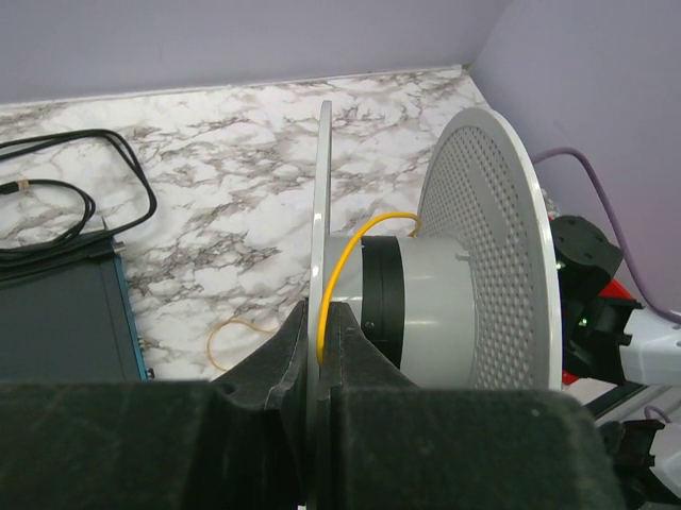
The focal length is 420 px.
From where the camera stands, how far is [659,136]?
0.670 m

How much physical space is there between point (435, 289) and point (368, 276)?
0.027 m

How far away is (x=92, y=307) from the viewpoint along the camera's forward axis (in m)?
0.475

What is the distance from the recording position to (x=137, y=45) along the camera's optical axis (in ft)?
2.011

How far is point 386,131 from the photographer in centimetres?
78.7

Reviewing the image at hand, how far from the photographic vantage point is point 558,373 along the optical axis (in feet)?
0.365

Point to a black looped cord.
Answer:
(89,204)

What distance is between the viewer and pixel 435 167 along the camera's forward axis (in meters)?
0.213

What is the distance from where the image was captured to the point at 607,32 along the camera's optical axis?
69.8cm

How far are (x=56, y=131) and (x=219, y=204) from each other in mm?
260

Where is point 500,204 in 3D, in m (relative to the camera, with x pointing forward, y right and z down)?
(0.144, 0.055, -0.019)

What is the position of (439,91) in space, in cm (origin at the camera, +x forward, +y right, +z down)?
(88.0, 20.5, -35.7)

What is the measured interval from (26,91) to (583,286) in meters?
0.774

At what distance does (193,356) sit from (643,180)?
77.2 cm

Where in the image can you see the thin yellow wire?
(330,285)

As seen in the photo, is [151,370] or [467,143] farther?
[151,370]

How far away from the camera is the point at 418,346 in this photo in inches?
6.44

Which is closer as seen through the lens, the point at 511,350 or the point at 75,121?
the point at 511,350

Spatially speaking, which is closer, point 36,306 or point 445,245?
point 445,245
